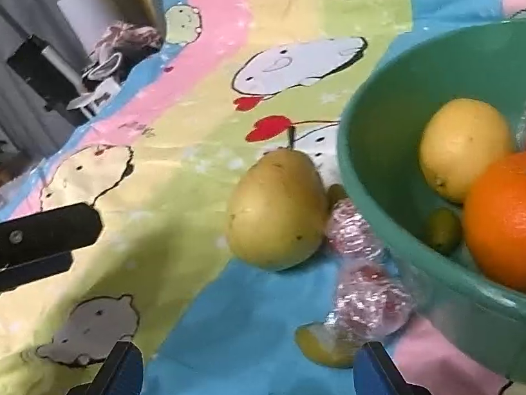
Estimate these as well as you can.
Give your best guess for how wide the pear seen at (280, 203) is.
around 49 mm
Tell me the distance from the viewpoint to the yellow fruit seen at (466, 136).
around 166 mm
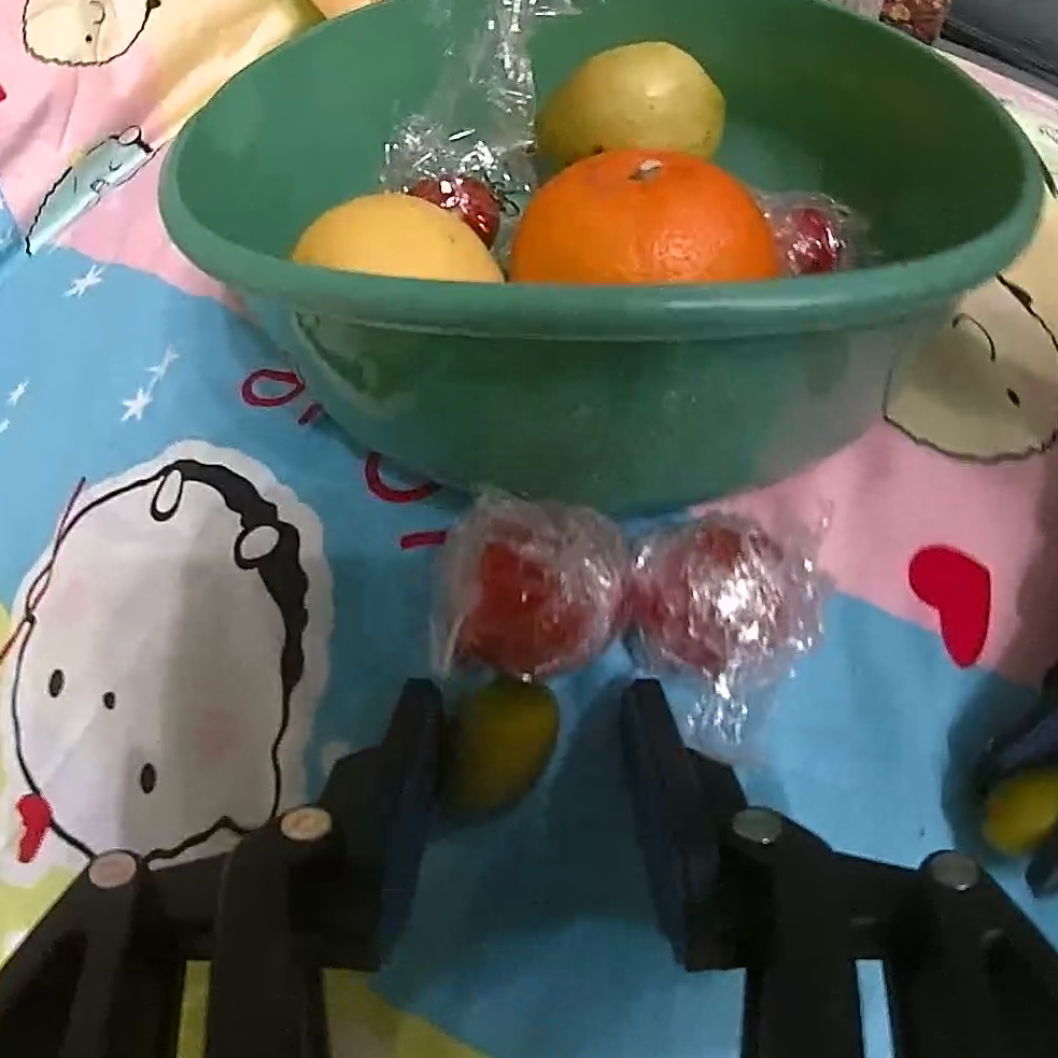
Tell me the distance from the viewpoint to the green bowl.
around 90 mm
